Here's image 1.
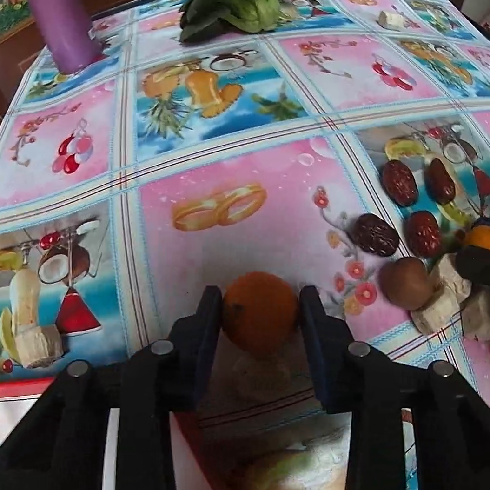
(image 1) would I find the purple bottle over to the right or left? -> left
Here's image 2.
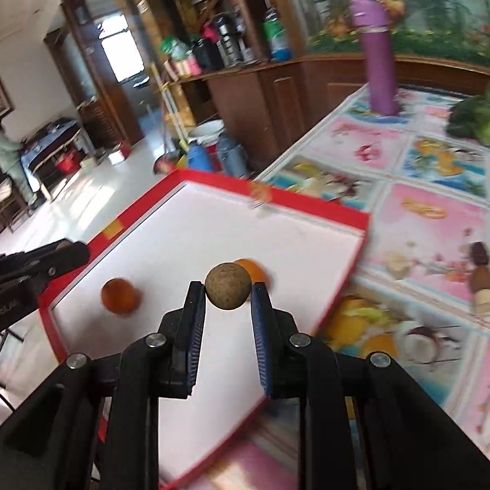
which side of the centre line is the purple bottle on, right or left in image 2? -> right
